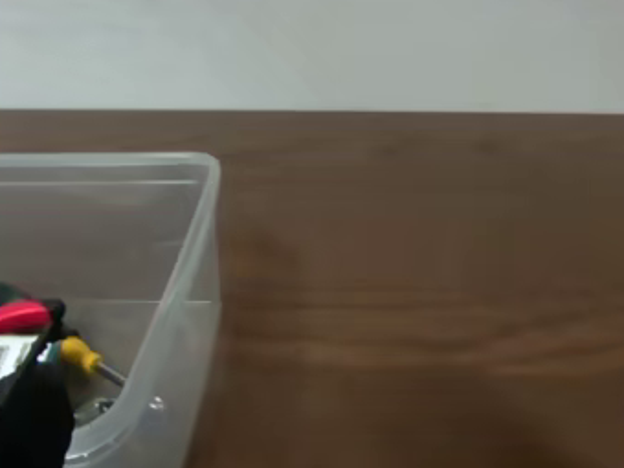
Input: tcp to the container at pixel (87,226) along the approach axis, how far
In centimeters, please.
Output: 24
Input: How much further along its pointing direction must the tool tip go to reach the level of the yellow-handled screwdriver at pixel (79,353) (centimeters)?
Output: 18
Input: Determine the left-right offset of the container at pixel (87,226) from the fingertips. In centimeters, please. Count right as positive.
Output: -15
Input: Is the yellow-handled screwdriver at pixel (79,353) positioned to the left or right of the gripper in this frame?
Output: left
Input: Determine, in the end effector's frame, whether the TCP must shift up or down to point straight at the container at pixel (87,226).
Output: down
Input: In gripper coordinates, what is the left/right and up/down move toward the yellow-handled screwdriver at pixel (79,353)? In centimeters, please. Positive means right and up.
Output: (-14, -13)
